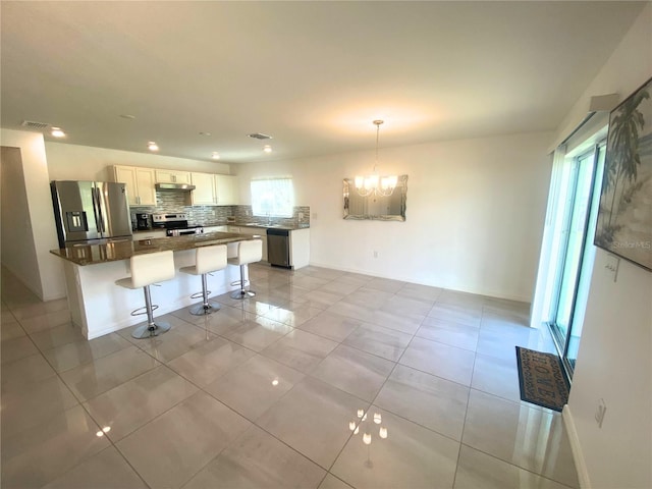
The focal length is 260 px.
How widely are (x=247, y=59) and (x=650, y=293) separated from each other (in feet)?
8.35

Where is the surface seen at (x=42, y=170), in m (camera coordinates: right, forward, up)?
(-4.18, 3.80, 1.09)

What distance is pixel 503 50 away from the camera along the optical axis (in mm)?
1682

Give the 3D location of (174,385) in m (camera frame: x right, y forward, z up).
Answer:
(-1.28, 2.18, -1.19)

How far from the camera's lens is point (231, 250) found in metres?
4.41

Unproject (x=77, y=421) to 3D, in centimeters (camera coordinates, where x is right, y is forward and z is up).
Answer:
(-175, 182, -125)

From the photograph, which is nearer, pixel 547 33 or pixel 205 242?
pixel 547 33

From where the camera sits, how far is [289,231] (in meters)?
5.58

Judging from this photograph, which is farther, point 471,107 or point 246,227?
point 246,227

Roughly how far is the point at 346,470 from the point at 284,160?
5.85m

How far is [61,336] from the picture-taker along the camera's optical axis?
289cm

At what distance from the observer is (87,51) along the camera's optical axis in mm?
1711

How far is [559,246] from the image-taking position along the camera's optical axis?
9.93ft

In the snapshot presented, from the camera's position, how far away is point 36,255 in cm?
387

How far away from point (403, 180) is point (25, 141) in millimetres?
5746

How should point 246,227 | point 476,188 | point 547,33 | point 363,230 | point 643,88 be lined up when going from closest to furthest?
point 643,88, point 547,33, point 476,188, point 363,230, point 246,227

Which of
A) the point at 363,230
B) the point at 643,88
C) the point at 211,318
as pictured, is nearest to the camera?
the point at 643,88

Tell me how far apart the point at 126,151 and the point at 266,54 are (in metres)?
4.96

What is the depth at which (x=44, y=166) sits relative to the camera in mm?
3812

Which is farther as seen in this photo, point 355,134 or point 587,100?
point 355,134

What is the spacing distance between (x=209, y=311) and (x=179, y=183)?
3592 mm

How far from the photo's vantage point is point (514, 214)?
12.8ft

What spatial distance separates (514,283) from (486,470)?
3.29 m
